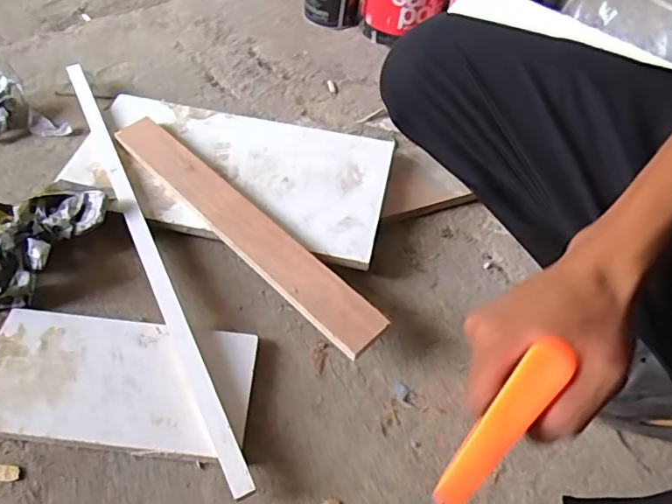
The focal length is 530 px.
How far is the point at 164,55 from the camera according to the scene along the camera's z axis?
3.044 ft

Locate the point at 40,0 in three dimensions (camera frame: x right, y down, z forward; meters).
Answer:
(-0.616, -0.525, 1.064)

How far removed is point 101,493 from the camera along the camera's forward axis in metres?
0.472

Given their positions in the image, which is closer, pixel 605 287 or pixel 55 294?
pixel 605 287

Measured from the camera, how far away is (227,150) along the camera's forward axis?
0.730 m

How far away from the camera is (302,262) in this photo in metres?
0.600

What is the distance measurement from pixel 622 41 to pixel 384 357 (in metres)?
0.655

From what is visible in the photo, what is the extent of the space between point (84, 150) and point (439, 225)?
0.505m

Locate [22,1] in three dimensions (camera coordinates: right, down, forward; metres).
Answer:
(-0.641, -0.513, 1.041)

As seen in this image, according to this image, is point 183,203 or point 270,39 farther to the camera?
point 270,39

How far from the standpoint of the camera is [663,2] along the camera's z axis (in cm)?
84.3

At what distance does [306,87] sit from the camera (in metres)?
0.918

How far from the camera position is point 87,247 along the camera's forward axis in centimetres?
62.8

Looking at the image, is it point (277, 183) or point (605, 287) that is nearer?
point (605, 287)

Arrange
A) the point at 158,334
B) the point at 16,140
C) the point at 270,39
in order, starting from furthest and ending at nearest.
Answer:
1. the point at 270,39
2. the point at 16,140
3. the point at 158,334

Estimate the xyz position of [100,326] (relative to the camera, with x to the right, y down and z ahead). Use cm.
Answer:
(-25.6, 8.1, 55.8)

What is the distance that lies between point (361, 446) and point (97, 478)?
0.835ft

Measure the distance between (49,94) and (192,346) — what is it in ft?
1.748

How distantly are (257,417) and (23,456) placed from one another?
22.4cm

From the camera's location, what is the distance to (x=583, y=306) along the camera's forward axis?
11.33 inches

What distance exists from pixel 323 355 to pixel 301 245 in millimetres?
130

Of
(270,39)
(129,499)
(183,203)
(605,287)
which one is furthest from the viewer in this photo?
(270,39)

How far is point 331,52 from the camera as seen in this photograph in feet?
3.308
